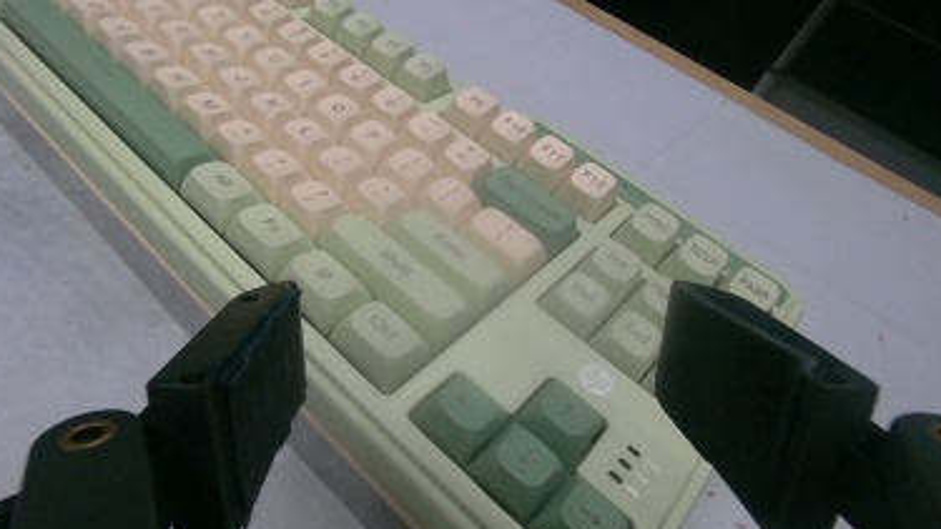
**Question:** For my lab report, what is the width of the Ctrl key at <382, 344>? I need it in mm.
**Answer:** 22

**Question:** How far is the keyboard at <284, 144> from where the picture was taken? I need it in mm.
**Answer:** 186

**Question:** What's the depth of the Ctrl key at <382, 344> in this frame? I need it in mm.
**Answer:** 140

